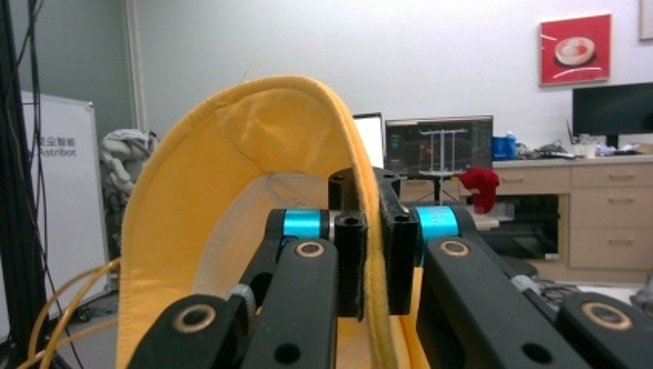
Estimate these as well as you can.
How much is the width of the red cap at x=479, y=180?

Best guess: 4.4 in.

